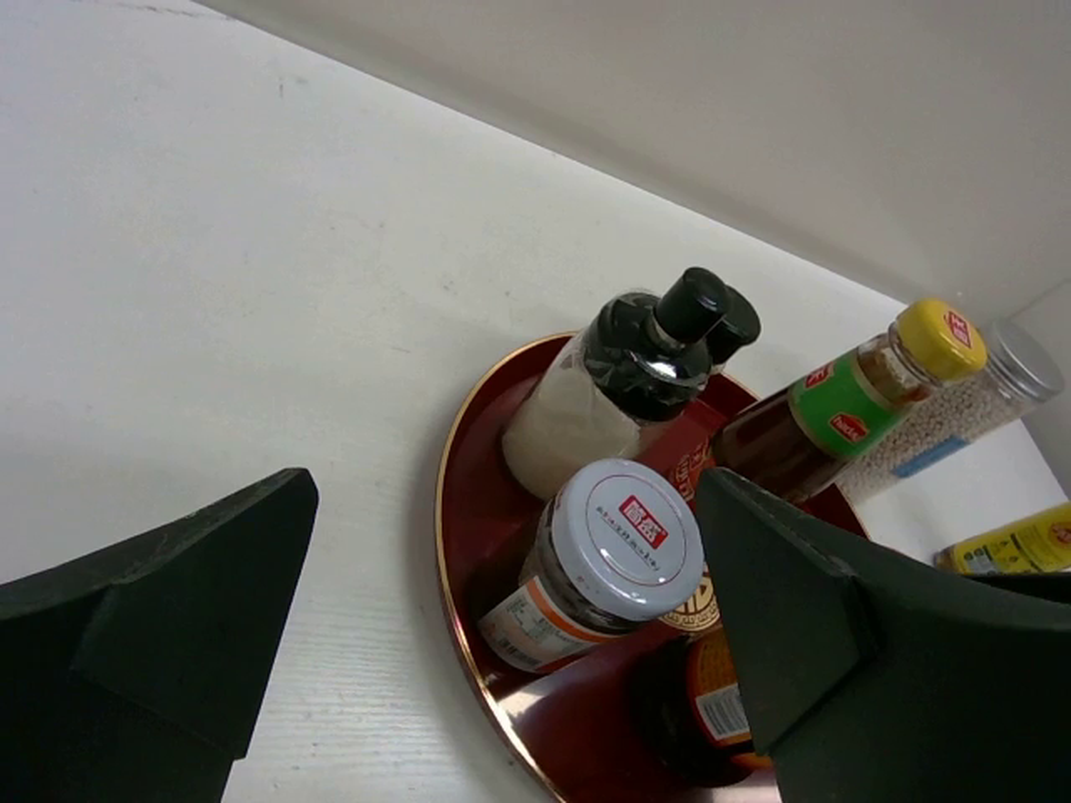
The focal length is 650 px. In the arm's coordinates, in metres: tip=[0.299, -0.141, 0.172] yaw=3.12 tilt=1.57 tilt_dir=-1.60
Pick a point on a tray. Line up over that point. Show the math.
Tray: at (563, 720)
Going straight down, the gripper lands at: (329, 680)
Error right in the picture ≈ 0.104 m
Error up in the picture ≈ -0.004 m
Picture right, in the arm's axes = (cos(yaw), sin(yaw)) = (cos(3.12), sin(3.12)) = (-1.000, 0.022)
Picture up, in the arm's axes = (-sin(yaw), cos(yaw)) = (-0.022, -1.000)
Move = error right × picture right + error up × picture up = 0.104 × (-1.000, 0.022) + (-0.004) × (-0.022, -1.000) = (-0.104, 0.006) m
Target = tip + move = (0.299, -0.141) + (-0.104, 0.006) = (0.195, -0.135) m
Length of the move = √((-0.104)² + 0.006²) = 0.104 m
Lined up already (within 0.02 m)? 0.104 ≥ 0.02, so no
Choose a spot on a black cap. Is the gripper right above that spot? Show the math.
Black cap: at (690, 310)
Going straight down, the gripper lands at: (329, 680)
Error right in the picture ≈ 0.089 m
Error up in the picture ≈ 0.118 m
Picture right, in the arm's axes = (cos(yaw), sin(yaw)) = (cos(3.12), sin(3.12)) = (-1.000, 0.022)
Picture up, in the arm's axes = (-sin(yaw), cos(yaw)) = (-0.022, -1.000)
Move = error right × picture right + error up × picture up = 0.089 × (-1.000, 0.022) + 0.118 × (-0.022, -1.000) = (-0.092, -0.116) m
Target = tip + move = (0.299, -0.141) + (-0.092, -0.116) = (0.207, -0.257) m
Length of the move = √((-0.092)² + (-0.116)²) = 0.148 m
Lined up (within 0.02 m)? 0.148 ≥ 0.02, so no
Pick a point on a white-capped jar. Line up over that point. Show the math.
White-capped jar: at (614, 559)
Going straight down, the gripper lands at: (329, 680)
Error right in the picture ≈ 0.072 m
Error up in the picture ≈ 0.024 m
Picture right, in the arm's axes = (cos(yaw), sin(yaw)) = (cos(3.12), sin(3.12)) = (-1.000, 0.022)
Picture up, in the arm's axes = (-sin(yaw), cos(yaw)) = (-0.022, -1.000)
Move = error right × picture right + error up × picture up = 0.072 × (-1.000, 0.022) + 0.024 × (-0.022, -1.000) = (-0.073, -0.022) m
Target = tip + move = (0.299, -0.141) + (-0.073, -0.022) = (0.226, -0.163) m
Length of the move = √((-0.073)² + (-0.022)²) = 0.076 m
Lined up already (within 0.02 m)? 0.076 ≥ 0.02, so no
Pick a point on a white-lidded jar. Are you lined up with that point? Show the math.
White-lidded jar: at (1021, 377)
Going straight down, the gripper lands at: (329, 680)
Error right in the picture ≈ 0.337 m
Error up in the picture ≈ 0.174 m
Picture right, in the arm's axes = (cos(yaw), sin(yaw)) = (cos(3.12), sin(3.12)) = (-1.000, 0.022)
Picture up, in the arm's axes = (-sin(yaw), cos(yaw)) = (-0.022, -1.000)
Move = error right × picture right + error up × picture up = 0.337 × (-1.000, 0.022) + 0.174 × (-0.022, -1.000) = (-0.341, -0.167) m
Target = tip + move = (0.299, -0.141) + (-0.341, -0.167) = (-0.042, -0.308) m
Length of the move = √((-0.341)² + (-0.167)²) = 0.380 m
Lined up (within 0.02 m)? 0.380 ≥ 0.02, so no
